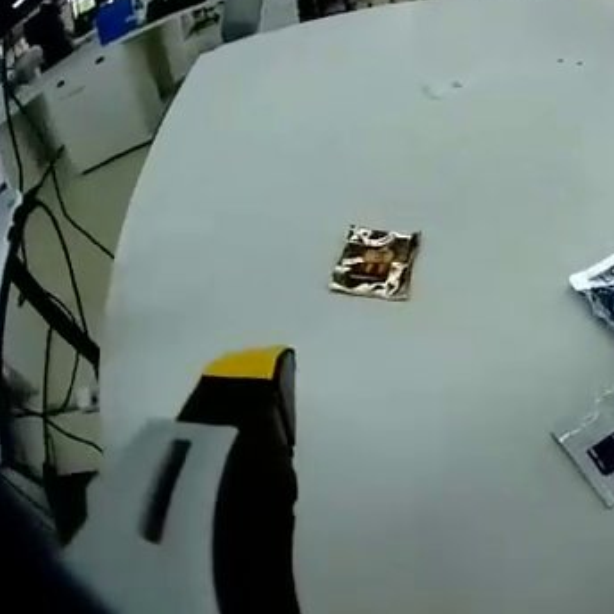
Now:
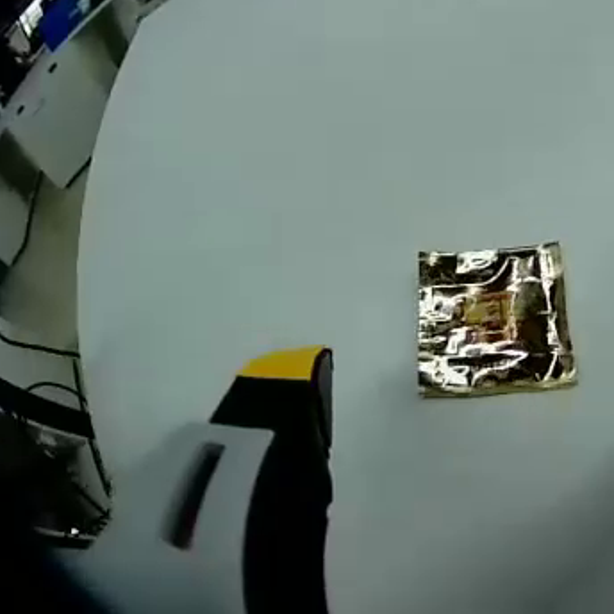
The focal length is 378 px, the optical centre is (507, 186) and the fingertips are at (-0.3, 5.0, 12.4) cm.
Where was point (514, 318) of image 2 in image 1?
[385, 264]
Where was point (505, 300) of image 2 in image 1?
[383, 255]
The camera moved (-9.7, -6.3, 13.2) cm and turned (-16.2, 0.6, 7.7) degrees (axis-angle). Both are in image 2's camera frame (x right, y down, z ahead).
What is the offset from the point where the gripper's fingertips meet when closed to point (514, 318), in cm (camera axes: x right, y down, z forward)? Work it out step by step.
Same point in image 1: (385, 264)
Lens distortion: small
Without the rotation = (385, 264) rotated by (16.2, -0.6, -7.7) degrees = (388, 172)
Parallax in y = 172 - 318 = -146 px
Pixels from centre = 172 - 186 = -14 px
Depth = (focal length * move down - pixels from centre * move ahead) / parallax = (378 * (-6.3) - (-14) * 13.2) / (-146) = (-2381.4 - (-184.8)) / (-146) = -2196.6 / (-146) = 15.0 cm
Right of the camera ≈ 0.3 cm
Down from the camera ≈ 5.5 cm
From the fingertips = (right, down, depth) - fingertips = (0.3, 5.5, 15.0) - (-0.3, 5.0, 12.4) = (0.6, 0.5, 2.6) cm
Would the fingertips close on that exact spot? no
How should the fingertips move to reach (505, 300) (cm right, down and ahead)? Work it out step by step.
Same point in image 1: (383, 255)
Lens distortion: small
Without the rotation = (383, 255) rotated by (16.2, -0.6, -7.7) degrees = (384, 164)
Parallax in y = 164 - 300 = -136 px
Pixels from centre = 164 - 186 = -22 px
Depth = (focal length * move down - pixels from centre * move ahead) / parallax = (378 * (-6.3) - (-22) * 13.2) / (-136) = (-2381.4 - (-290.4)) / (-136) = -2091 / (-136) = 15.4 cm
Right of the camera ≈ -0.1 cm
Down from the camera ≈ 4.8 cm
From the fingertips = (right, down, depth) - fingertips = (-0.1, 4.8, 15.4) - (-0.3, 5.0, 12.4) = (0.2, -0.2, 3.0) cm
Would the fingertips close on that exact spot? no
